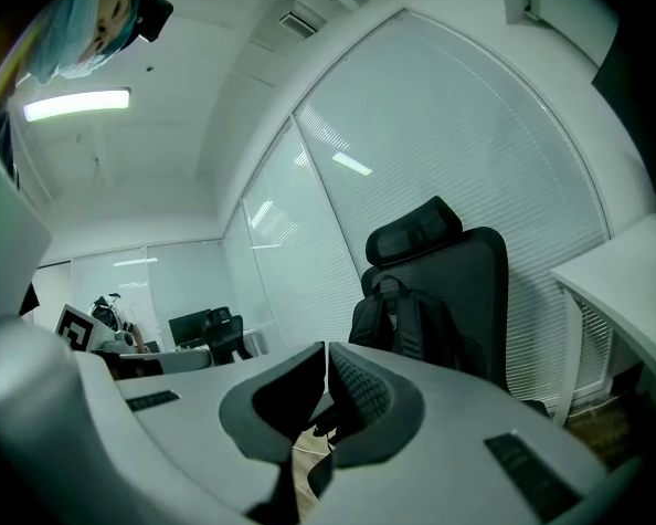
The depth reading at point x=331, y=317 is 1060 mm.
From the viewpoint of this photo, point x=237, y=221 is 1940 mm away.
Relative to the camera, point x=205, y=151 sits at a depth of 2075 mm.
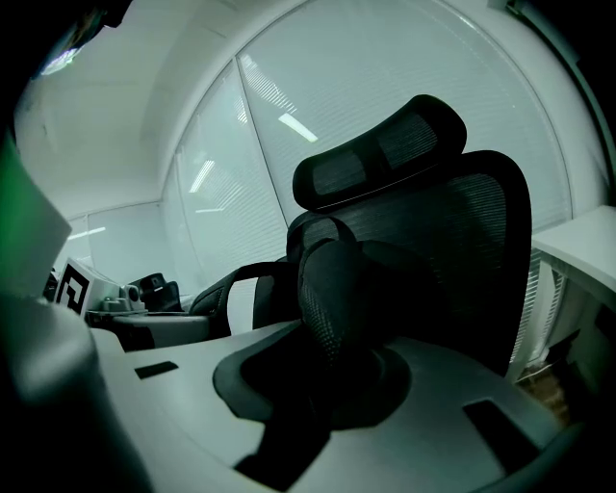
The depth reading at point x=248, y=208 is 666 mm.
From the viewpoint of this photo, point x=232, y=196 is 709 mm away.
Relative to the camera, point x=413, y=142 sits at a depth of 190 mm.
